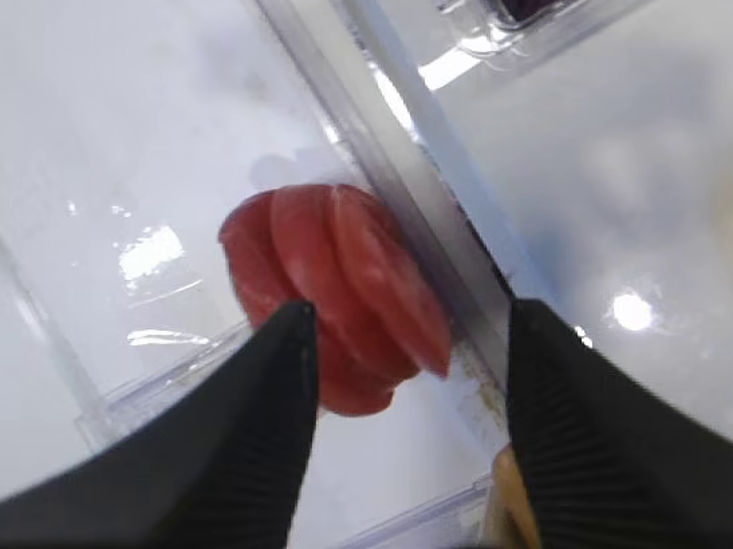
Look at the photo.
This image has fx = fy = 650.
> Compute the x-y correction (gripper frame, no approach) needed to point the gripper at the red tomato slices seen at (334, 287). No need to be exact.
left: 24mm / down: 32mm
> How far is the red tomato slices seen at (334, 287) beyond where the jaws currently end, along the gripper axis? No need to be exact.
80mm
